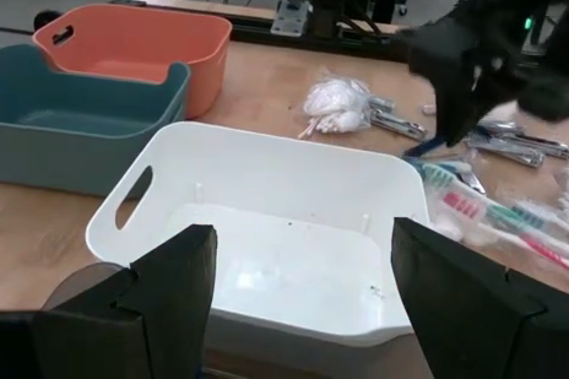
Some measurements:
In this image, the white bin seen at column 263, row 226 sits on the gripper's left.
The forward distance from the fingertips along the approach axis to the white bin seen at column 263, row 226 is 20.0 cm.
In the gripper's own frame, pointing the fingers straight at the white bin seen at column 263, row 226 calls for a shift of 1.3 cm left and 11.0 cm down.
